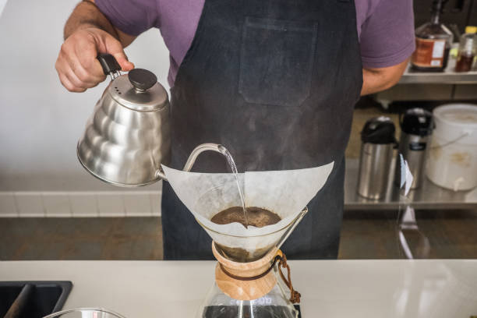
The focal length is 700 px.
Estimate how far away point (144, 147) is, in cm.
90.4
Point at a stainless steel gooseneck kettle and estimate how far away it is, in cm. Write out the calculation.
Pixel: (130, 129)
Edges: (110, 54), (135, 185)
Size in the image = √((135 − 110)² + (185 − 54)²) = 133 px
Actual size ≈ 17.2 cm
Distance from the camera = focal length × actual size ÷ size in the image = 700 × 17.2 ÷ 133 = 90.5 cm
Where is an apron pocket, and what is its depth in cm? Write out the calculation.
Pixel: (277, 61)
Edges: (269, 104), (284, 20)
Size in the image = √((284 − 269)² + (104 − 20)²) = 85 px
Actual size ≈ 13.1 cm
Distance from the camera = focal length × actual size ÷ size in the image = 700 × 13.1 ÷ 85 = 107.9 cm
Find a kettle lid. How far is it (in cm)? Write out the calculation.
Pixel: (139, 90)
Edges: (109, 84), (167, 98)
Size in the image = √((167 − 109)² + (98 − 84)²) = 60 px
Actual size ≈ 7.6 cm
Distance from the camera = focal length × actual size ÷ size in the image = 700 × 7.6 ÷ 60 = 88.7 cm
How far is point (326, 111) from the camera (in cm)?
112.1
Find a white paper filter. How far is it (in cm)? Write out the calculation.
Pixel: (256, 193)
Edges: (184, 203), (315, 195)
Size in the image = √((315 − 184)² + (203 − 195)²) = 131 px
Actual size ≈ 15.6 cm
Distance from the camera = focal length × actual size ÷ size in the image = 700 × 15.6 ÷ 131 = 83.4 cm
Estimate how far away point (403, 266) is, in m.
0.990
